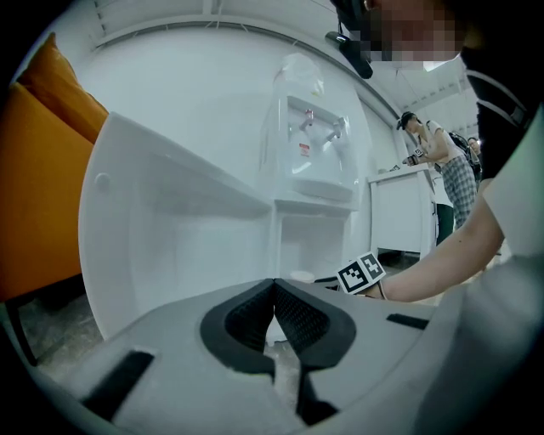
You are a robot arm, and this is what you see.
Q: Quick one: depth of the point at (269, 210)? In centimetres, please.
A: 27.3 cm
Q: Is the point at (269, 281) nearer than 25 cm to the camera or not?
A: Yes
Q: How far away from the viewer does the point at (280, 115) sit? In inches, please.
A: 12.1 in
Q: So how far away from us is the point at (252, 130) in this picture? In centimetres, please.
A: 64.7 cm
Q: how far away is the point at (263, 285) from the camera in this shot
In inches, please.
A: 3.7 in
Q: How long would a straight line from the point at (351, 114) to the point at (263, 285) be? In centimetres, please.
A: 169.4 cm
